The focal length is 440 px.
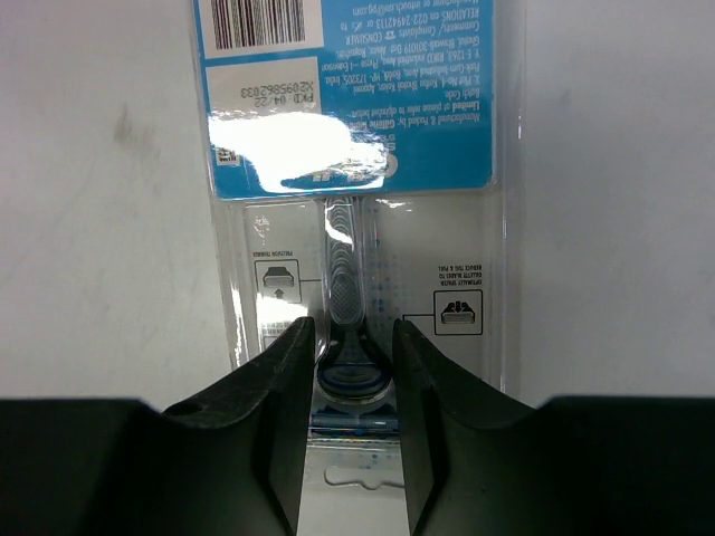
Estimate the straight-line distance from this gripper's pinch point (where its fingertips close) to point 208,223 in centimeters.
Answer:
6.0

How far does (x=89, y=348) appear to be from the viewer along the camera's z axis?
17.4 cm

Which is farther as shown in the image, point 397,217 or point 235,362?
point 235,362

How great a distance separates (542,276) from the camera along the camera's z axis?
14.3cm

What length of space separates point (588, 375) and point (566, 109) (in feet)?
0.286

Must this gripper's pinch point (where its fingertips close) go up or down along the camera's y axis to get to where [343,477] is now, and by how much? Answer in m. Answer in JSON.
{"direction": "down", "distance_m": 0.057}

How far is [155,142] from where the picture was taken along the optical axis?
153 millimetres

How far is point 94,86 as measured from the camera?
152mm

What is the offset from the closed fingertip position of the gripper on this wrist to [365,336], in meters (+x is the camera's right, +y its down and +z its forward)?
(0.006, 0.004, -0.004)

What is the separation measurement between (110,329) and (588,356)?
0.176m

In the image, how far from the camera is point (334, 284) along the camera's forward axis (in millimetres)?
145

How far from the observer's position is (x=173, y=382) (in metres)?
0.171

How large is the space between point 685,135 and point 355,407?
0.424 feet

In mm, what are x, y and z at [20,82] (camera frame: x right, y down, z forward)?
(-120, -66, 155)

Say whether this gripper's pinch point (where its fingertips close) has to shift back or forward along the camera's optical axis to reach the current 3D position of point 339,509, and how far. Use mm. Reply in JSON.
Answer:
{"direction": "forward", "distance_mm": 21}

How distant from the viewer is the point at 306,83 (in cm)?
11.6

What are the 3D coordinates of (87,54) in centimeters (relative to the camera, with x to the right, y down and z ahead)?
(-9.2, -7.3, 15.0)

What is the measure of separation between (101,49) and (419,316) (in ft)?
0.464

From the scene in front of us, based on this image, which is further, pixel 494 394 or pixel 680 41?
pixel 680 41

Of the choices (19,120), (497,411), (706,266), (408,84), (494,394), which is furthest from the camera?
(19,120)

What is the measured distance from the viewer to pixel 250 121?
4.74 inches

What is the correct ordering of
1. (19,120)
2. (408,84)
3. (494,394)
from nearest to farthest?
(494,394) → (408,84) → (19,120)

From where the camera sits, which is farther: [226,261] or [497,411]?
[226,261]

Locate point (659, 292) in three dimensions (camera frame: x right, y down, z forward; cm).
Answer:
(9.7, 0.8, 13.9)

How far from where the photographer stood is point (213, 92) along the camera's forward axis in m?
0.121

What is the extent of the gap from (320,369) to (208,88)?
82mm

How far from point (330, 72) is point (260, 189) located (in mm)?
37
